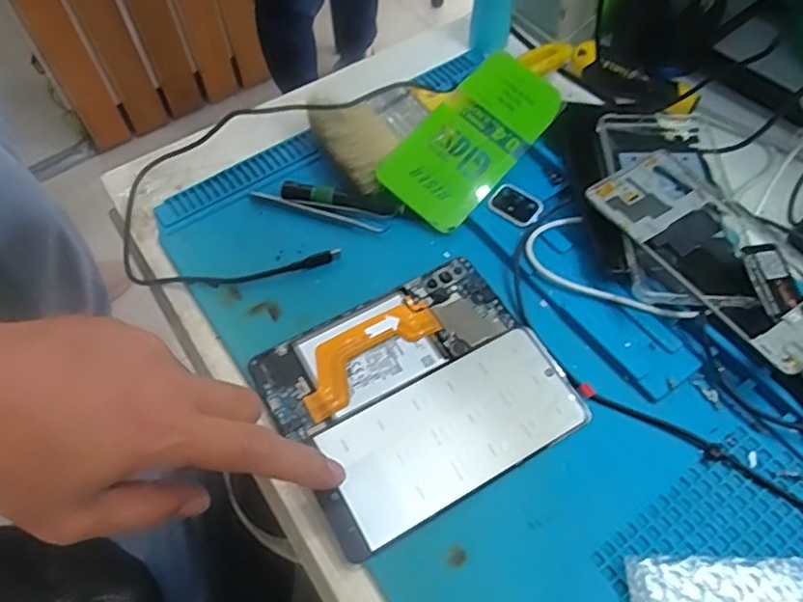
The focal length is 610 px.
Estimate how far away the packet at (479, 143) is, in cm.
45.0
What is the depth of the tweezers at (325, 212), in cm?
43.6
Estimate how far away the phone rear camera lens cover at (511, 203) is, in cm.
42.9
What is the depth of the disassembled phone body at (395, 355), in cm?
37.8
